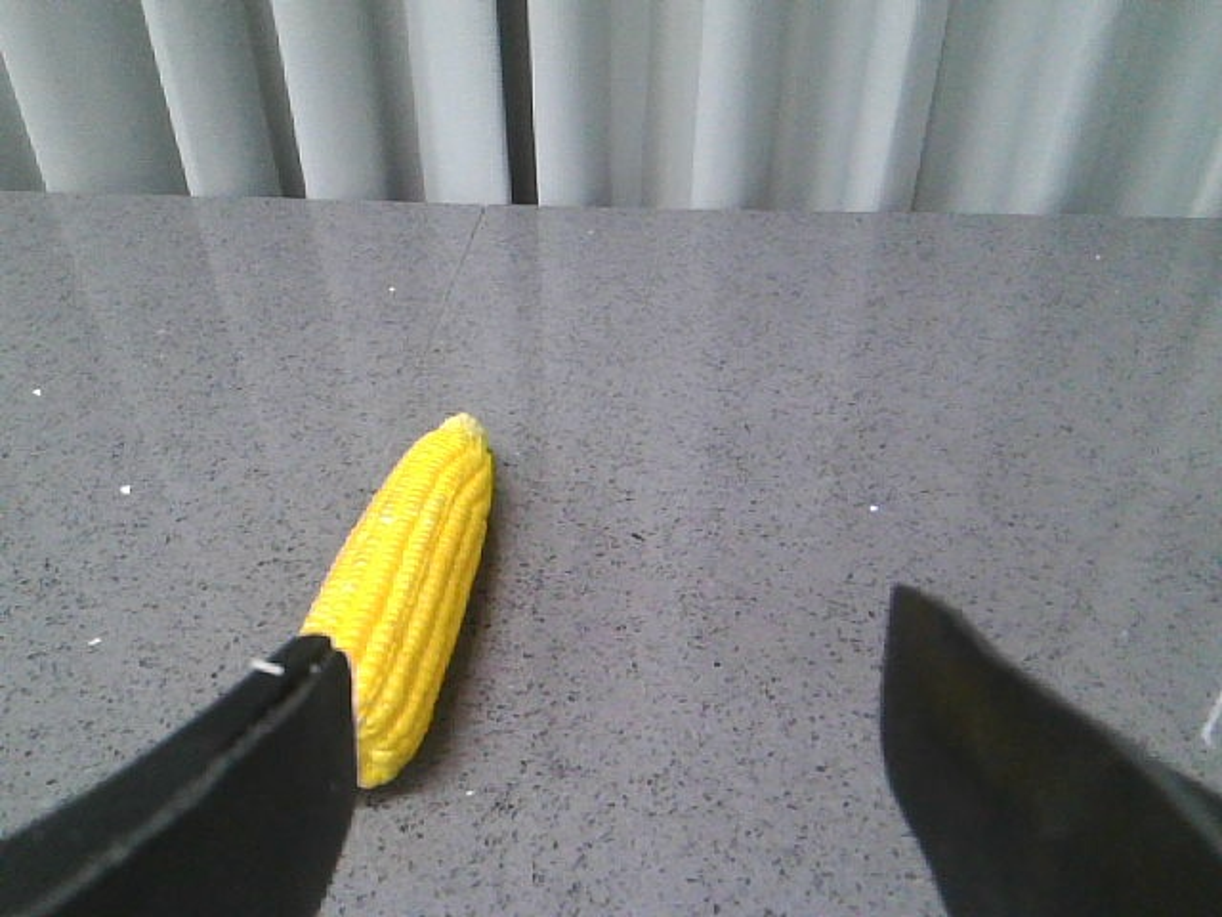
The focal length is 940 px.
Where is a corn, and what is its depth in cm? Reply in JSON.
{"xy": [388, 606], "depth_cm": 30.7}
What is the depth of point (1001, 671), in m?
0.096
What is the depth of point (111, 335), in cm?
53.9
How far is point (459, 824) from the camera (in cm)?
29.5
